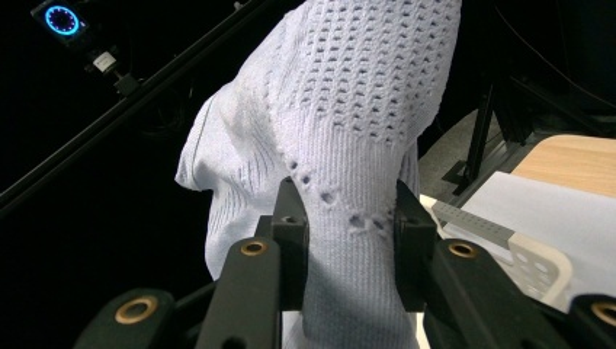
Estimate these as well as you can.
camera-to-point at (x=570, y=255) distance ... 10.8 inches
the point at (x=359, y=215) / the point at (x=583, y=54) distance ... 53.5 inches
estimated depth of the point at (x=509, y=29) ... 44.5 inches
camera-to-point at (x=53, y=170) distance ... 28.7 inches
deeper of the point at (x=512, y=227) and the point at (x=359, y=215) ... the point at (x=512, y=227)
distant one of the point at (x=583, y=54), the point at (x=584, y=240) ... the point at (x=583, y=54)
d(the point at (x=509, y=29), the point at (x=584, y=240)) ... 45.0 inches
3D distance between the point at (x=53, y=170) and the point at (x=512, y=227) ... 35.6 inches
